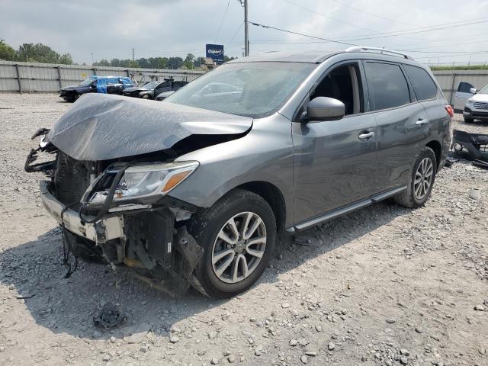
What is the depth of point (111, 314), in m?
2.794
